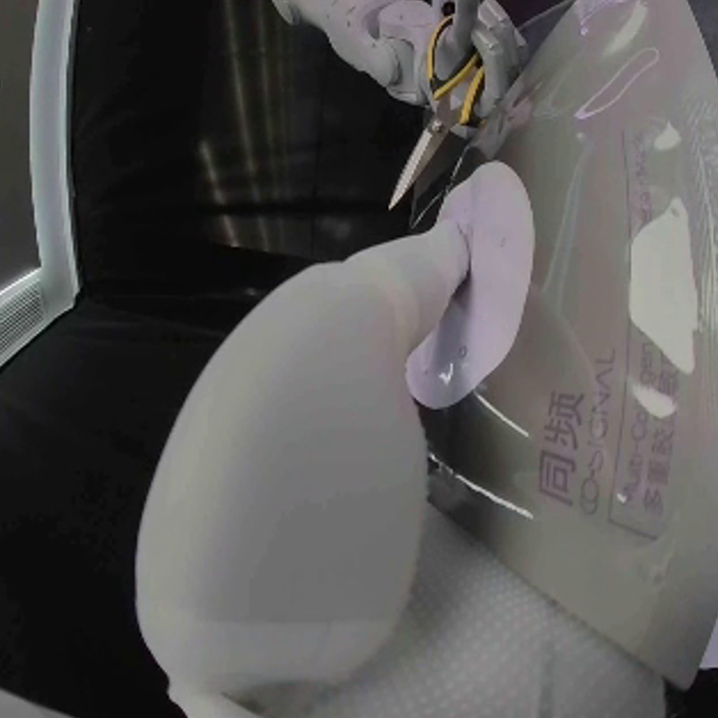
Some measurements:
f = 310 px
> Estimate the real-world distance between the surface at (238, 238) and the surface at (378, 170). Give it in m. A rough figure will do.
Just about 0.68 m.
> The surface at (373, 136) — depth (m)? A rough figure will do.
The camera is 1.12 m from the surface at (373, 136).
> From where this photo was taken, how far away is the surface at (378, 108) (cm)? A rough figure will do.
Looks like 107 cm.
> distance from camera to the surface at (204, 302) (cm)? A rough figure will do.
Estimated at 135 cm.
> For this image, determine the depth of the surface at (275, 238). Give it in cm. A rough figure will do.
That's 134 cm.
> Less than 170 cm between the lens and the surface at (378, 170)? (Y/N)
Y
